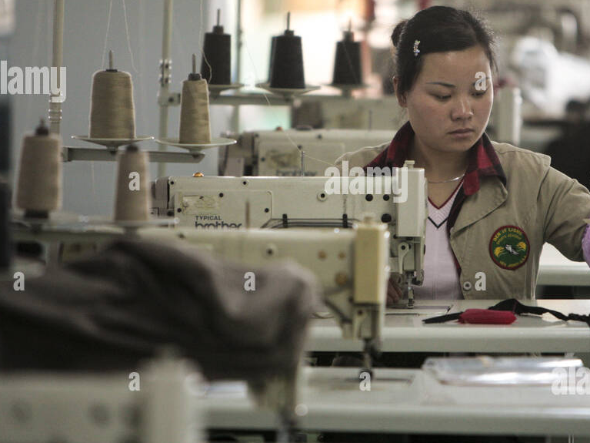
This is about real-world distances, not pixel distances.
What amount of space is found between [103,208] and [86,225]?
108 inches

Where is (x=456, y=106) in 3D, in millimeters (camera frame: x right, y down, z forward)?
(411, -292, 2956)

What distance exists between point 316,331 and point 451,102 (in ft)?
2.69

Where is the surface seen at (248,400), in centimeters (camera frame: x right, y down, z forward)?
(-8, 30, 198)

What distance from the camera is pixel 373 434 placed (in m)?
2.18

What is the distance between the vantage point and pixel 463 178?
9.92ft

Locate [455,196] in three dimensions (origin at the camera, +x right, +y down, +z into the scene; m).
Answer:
(0.42, -0.07, 3.02)

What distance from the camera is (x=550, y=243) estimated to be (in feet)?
10.0

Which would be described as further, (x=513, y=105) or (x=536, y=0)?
(x=536, y=0)

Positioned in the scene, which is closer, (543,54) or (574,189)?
(574,189)

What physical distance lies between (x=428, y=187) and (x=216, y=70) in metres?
1.32

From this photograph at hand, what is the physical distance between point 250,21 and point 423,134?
151 inches

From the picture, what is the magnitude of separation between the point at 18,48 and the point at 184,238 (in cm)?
307

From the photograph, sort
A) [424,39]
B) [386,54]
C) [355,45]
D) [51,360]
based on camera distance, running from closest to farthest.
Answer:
[51,360] < [424,39] < [355,45] < [386,54]

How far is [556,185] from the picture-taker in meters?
3.03

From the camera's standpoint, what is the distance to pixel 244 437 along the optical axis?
8.11 ft

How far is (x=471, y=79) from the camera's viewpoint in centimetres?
294

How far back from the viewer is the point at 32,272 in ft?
6.37

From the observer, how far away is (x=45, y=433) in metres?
1.30

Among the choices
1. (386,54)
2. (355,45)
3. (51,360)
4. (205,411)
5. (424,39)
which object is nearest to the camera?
(51,360)

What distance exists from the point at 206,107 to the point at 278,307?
185 centimetres

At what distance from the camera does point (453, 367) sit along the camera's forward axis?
2.12 metres

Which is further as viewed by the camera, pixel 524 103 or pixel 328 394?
pixel 524 103
